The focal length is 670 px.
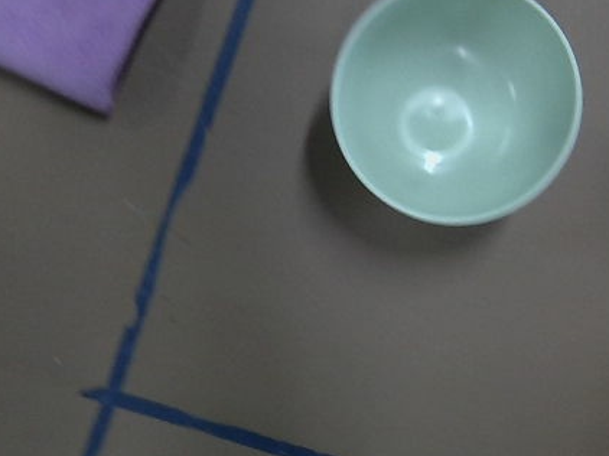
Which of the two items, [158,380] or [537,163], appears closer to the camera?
[537,163]

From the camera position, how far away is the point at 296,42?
1.363 ft

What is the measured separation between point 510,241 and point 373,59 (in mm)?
139

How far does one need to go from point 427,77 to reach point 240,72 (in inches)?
4.49

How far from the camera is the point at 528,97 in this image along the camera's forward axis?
0.387 metres

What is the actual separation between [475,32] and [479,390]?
215mm

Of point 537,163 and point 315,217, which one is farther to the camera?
point 315,217

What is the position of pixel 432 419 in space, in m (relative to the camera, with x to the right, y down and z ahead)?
(0.079, 0.119, 0.407)

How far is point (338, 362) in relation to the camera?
1.342 ft

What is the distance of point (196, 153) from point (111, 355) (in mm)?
135

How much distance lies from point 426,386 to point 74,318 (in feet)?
0.724

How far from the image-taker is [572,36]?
16.30 inches

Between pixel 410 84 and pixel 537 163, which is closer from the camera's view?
pixel 537 163

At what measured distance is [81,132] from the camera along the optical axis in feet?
1.364

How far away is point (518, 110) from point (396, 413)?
0.648 ft

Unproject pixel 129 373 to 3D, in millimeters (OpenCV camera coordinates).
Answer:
(-108, 89, 411)

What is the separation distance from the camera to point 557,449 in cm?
40.5

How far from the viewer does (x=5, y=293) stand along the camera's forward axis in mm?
414

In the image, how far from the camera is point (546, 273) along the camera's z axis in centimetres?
40.9

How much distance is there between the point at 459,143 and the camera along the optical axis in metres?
0.401

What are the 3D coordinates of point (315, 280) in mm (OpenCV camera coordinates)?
(7, 33, 411)
